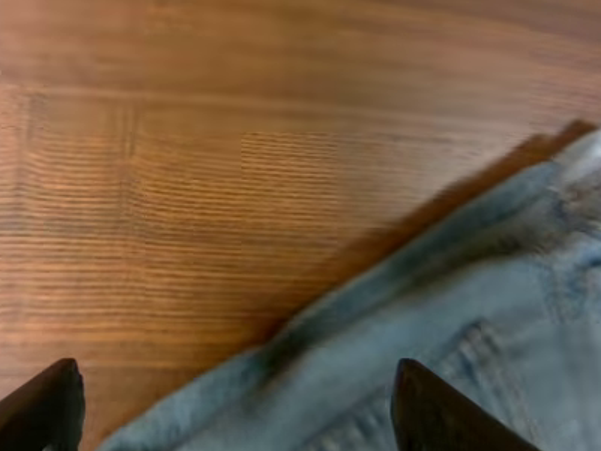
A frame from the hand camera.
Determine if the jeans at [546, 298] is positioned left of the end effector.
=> No
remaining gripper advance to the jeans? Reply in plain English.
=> Depth-wise, along the approach, the jeans lie in front of the fingers by 4.1 in.
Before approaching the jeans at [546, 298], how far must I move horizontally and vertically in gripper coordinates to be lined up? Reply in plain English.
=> In the tool frame, pointing the fingers straight at the jeans at [546, 298] calls for a shift of 5.3 in to the right and 2.3 in down.
